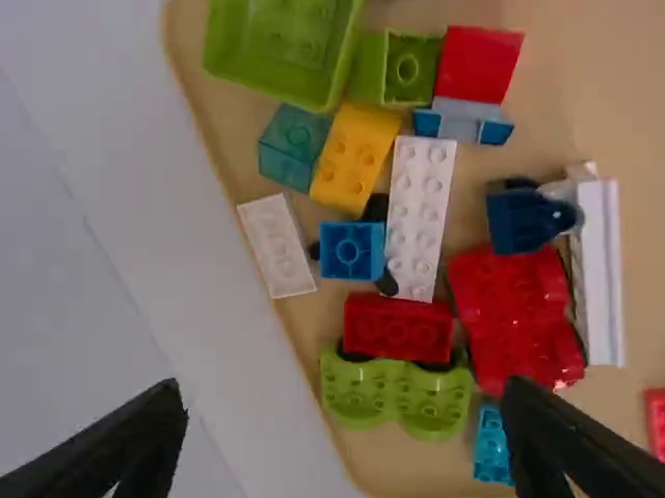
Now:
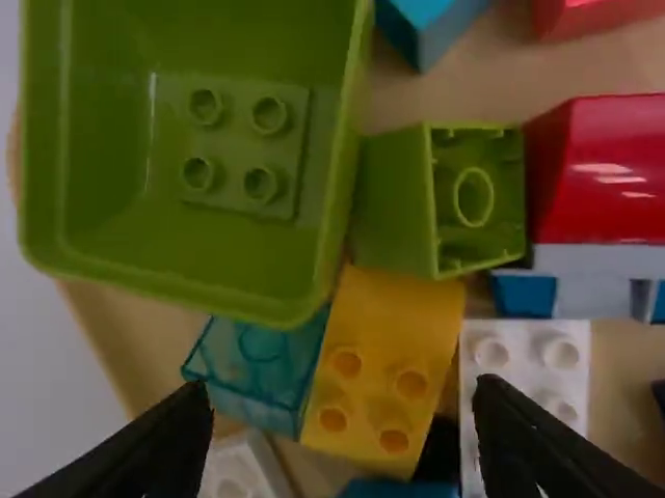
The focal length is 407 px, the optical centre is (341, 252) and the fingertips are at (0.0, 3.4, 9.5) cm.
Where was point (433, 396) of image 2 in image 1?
[377, 166]
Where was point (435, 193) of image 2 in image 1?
[387, 62]
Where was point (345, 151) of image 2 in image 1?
[351, 36]
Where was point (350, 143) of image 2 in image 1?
[354, 33]
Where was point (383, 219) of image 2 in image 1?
[364, 76]
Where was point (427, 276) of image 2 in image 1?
[379, 104]
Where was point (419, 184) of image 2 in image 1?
[380, 56]
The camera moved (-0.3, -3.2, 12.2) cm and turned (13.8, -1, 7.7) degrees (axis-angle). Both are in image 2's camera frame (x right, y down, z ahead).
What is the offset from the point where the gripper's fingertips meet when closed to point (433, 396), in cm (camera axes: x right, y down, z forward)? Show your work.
Match in image 1: (377, 166)
Lens distortion: small
Without the rotation = (377, 166) rotated by (-13.8, 1, -7.7) degrees = (378, 261)
Parallax in y = 261 - 396 = -135 px
Pixels from centre = 261 - 252 = 9 px
Depth = (focal length * move down - pixels from centre * move ahead) / parallax = (407 * (-3.2) - 9 * 12.2) / (-135) = (-1302.4 - 109.8) / (-135) = -1412.2 / (-135) = 10.5 cm
Right of the camera = (x - centre x) * depth / focal length = (433 - 341) * 10.5 / 407 = 2.4 cm
Down from the camera = (y - centre y) * depth / focal length = (396 - 252) * 10.5 / 407 = 3.7 cm
From the fingertips = (right, down, depth) - fingertips = (2.4, 3.7, 10.5) - (0.0, 3.4, 9.5) = (2.4, 0.3, 1.0) cm
Between the fingers? maybe
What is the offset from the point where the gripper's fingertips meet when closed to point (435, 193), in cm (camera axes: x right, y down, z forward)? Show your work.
Match in image 1: (387, 62)
Lens distortion: small
Without the rotation = (387, 62) rotated by (-13.8, 1, -7.7) degrees = (373, 166)
Parallax in x = 373 - 435 = -62 px
Pixels from centre = 373 - 341 = 32 px
Depth = (focal length * move right - pixels from centre * move ahead) / parallax = (407 * (-0.3) - 32 * 12.2) / (-62) = (-122.1 - 390.4) / (-62) = -512.5 / (-62) = 8.3 cm
Right of the camera = (x - centre x) * depth / focal length = (435 - 341) * 8.3 / 407 = 1.9 cm
Down from the camera = (y - centre y) * depth / focal length = (193 - 252) * 8.3 / 407 = -1.2 cm
From the fingertips = (right, down, depth) - fingertips = (1.9, -1.2, 8.3) - (0.0, 3.4, 9.5) = (1.9, -4.6, -1.2) cm
Between the fingers? no
